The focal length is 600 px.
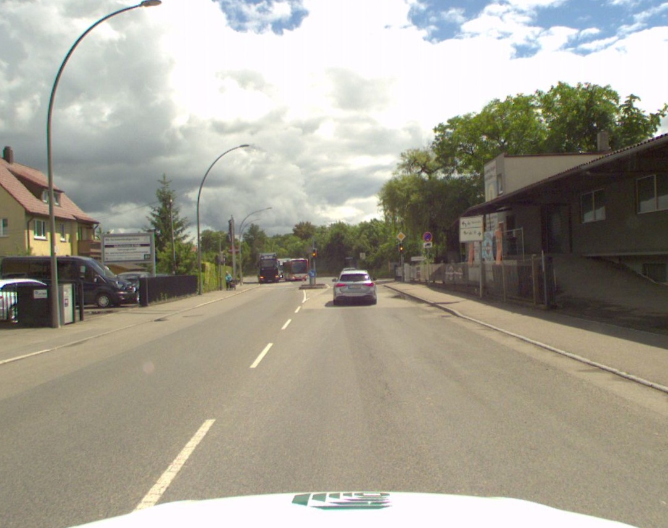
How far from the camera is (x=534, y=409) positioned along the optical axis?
648 centimetres

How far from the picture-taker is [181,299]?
34646mm

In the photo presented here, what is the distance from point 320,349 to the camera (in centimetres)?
1135

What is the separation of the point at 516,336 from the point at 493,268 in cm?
1011

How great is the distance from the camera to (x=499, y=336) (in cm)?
1334

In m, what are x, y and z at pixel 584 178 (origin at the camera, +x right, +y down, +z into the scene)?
(8.35, -2.81, 19.95)

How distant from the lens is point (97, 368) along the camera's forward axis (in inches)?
404

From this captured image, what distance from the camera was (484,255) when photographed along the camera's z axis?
28.1 meters

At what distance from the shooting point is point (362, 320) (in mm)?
18131

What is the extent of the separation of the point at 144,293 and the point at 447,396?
23388mm

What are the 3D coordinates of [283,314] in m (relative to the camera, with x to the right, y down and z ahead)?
(-1.73, 1.72, 20.57)

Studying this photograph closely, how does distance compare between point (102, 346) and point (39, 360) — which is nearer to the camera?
point (39, 360)

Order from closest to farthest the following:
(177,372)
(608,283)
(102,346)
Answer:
(177,372), (102,346), (608,283)

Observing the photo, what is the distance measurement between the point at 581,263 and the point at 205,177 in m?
25.1

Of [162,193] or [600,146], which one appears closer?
[600,146]

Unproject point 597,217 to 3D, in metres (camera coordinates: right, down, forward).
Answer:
(11.31, -1.98, 25.81)

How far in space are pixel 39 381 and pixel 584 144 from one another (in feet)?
152

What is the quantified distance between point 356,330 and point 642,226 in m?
13.0

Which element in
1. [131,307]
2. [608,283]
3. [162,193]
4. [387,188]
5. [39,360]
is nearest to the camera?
[39,360]

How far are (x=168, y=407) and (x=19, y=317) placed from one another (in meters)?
13.7

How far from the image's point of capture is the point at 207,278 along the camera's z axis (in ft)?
138

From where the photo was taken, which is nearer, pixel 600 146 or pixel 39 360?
pixel 39 360

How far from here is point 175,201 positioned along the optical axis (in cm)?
4811
